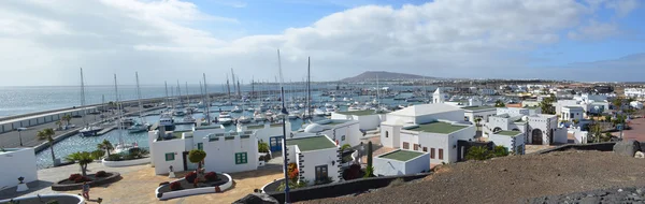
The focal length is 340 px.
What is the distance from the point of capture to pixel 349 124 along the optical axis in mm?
32375

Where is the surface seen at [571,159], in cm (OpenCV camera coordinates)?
(1506, 348, 2064)

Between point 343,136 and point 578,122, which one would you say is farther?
point 578,122

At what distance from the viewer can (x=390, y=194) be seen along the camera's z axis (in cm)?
1587

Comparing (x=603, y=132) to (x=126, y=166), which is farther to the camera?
(x=603, y=132)

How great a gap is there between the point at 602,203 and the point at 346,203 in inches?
352

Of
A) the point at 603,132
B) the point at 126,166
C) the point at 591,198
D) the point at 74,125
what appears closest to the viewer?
the point at 591,198

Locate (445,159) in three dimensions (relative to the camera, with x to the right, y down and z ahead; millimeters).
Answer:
(9301, 4346, 25766)

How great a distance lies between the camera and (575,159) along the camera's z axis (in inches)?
813

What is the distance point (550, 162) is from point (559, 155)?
8.37 feet

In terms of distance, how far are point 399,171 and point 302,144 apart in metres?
6.27

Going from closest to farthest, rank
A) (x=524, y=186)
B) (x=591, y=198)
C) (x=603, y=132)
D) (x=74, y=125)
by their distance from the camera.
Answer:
1. (x=591, y=198)
2. (x=524, y=186)
3. (x=603, y=132)
4. (x=74, y=125)

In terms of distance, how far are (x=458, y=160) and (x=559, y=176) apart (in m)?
9.06

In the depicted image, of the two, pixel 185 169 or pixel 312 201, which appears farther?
pixel 185 169

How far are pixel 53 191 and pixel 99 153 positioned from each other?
752cm

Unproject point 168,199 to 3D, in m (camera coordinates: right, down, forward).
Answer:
(-8.13, 5.13, 17.97)

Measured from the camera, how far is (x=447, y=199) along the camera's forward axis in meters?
14.7

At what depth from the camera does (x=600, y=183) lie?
52.9 ft

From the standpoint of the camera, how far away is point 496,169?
62.2 feet

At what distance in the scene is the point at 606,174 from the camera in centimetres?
1764

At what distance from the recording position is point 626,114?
53.1 meters

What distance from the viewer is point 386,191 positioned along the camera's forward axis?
16.5 metres

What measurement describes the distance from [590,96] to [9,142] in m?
97.9
